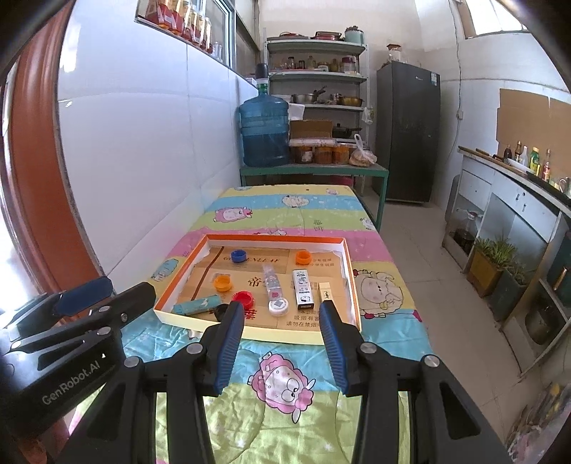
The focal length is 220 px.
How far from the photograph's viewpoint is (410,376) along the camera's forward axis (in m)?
0.06

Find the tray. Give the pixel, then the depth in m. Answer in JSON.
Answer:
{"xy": [275, 334], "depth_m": 0.267}

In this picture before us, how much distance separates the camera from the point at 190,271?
1.312ft

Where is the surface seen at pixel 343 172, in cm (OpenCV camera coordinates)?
(31.9, -41.3, 108.8)

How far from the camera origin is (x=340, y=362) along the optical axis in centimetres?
7.5

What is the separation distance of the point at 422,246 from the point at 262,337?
1539mm

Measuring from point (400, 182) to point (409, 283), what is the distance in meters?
1.30

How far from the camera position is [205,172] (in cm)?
68.7

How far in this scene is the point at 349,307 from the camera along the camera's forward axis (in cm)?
32.4

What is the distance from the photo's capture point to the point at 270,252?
0.46m

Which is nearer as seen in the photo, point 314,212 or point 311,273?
point 311,273

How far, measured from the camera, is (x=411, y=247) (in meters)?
1.38

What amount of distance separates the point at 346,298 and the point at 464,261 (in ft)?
4.39

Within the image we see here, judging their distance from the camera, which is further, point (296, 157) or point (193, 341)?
point (296, 157)

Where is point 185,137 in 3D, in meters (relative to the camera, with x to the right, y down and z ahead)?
(-0.280, -0.319, 0.522)

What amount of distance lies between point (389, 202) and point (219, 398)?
7.616 feet

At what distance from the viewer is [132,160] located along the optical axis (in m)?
0.33

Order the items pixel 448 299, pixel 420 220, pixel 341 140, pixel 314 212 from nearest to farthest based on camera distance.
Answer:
pixel 314 212 → pixel 448 299 → pixel 420 220 → pixel 341 140
